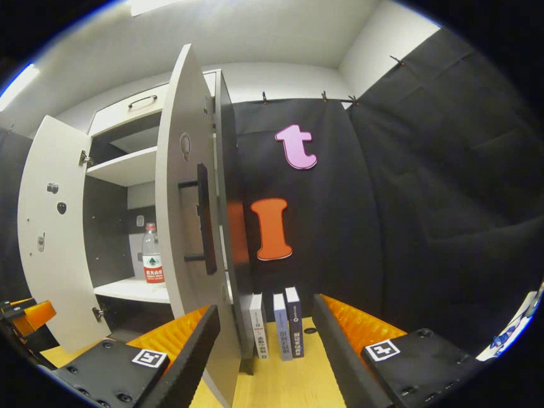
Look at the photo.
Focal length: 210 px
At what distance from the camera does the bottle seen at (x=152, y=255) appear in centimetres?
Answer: 49.3
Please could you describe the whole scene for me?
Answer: A wide-angle view shows a white cabinet standing open on the left, with a bottle on one of its shelves. Black fabric covers the walls behind and to the right, decorated with two colourful letters, and a few books stand upright on the light wooden surface below. Black and orange gripper parts reach in from the bottom of the view.
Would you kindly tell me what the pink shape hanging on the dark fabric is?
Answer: It is a lowercase letter "t".
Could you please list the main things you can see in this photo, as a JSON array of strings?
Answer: ["white cabinet with open doors", "bottle", "pink letter t", "orange letter I", "books", "black curtains", "clips", "gripper fingers"]
